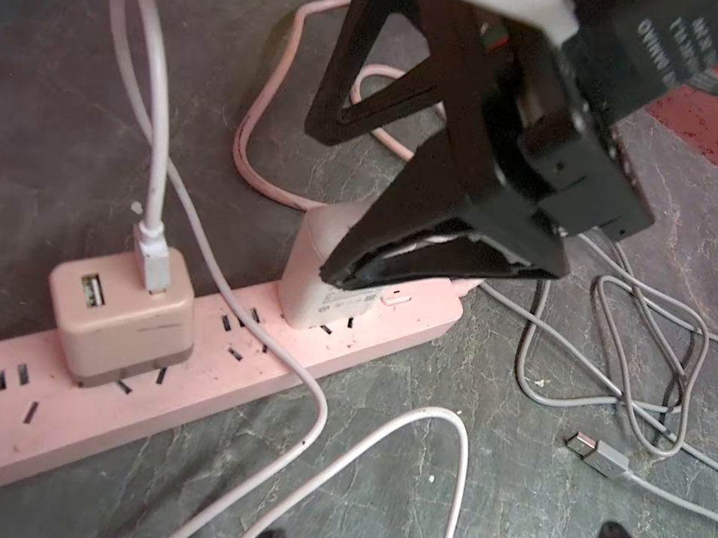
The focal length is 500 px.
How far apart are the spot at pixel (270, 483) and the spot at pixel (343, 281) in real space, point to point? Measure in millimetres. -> 106 mm.
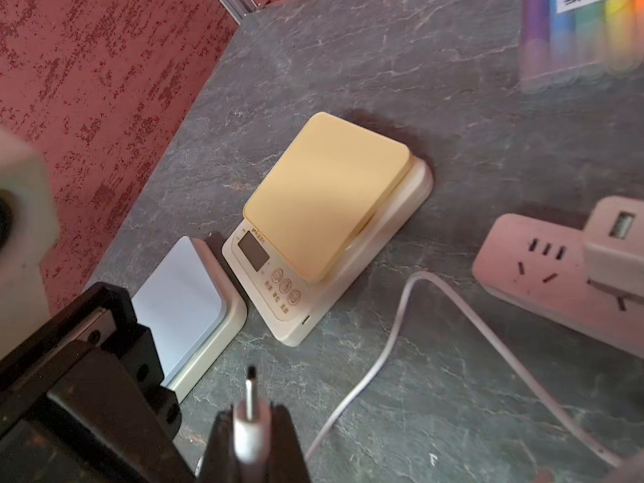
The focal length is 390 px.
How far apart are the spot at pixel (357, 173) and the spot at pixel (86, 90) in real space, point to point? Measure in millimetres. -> 485 mm.
